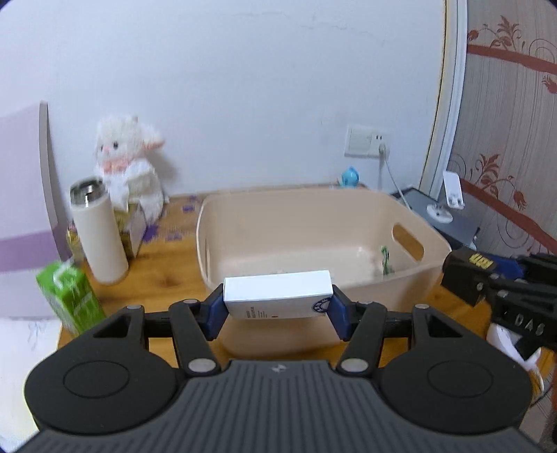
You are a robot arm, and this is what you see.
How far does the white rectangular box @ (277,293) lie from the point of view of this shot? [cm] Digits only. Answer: 13.1
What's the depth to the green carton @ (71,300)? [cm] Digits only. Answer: 19.2
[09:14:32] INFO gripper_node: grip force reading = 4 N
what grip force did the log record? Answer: the log recorded a grip force of 4 N.
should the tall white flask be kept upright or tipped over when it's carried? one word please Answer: upright
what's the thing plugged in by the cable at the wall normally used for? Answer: supplying electrical power
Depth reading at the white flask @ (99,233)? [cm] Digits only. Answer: 30.2
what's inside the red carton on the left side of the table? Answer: the carton is green, not red
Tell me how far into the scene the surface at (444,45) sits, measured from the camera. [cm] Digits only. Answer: 62.6
